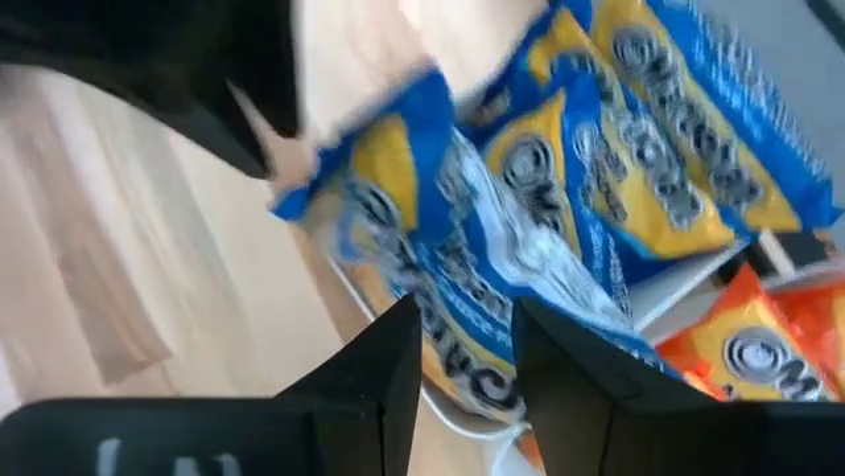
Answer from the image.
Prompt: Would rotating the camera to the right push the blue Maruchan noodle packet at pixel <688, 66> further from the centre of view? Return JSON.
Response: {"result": "no"}

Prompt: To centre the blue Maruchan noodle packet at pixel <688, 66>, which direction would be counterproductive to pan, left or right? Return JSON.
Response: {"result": "left"}

